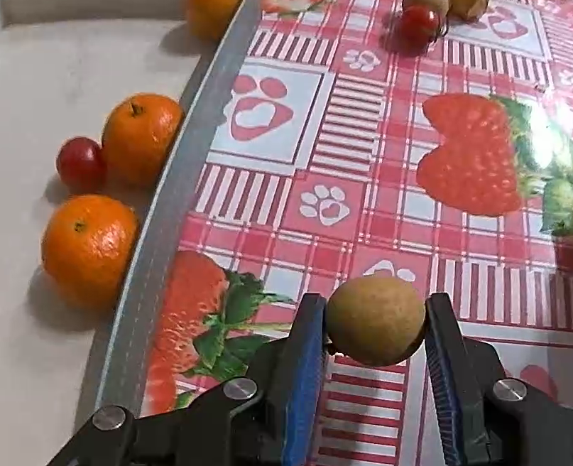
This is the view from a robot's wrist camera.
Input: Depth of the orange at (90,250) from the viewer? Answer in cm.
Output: About 13.0 centimeters.
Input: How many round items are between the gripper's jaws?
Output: one
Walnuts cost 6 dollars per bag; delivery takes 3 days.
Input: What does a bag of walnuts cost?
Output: A bag of walnuts costs 6 dollars.
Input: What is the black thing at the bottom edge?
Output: a robot gripper
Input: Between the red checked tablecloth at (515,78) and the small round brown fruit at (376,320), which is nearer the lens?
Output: The small round brown fruit.
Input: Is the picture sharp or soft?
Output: slightly soft
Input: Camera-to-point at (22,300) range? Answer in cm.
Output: About 15.4 centimeters.
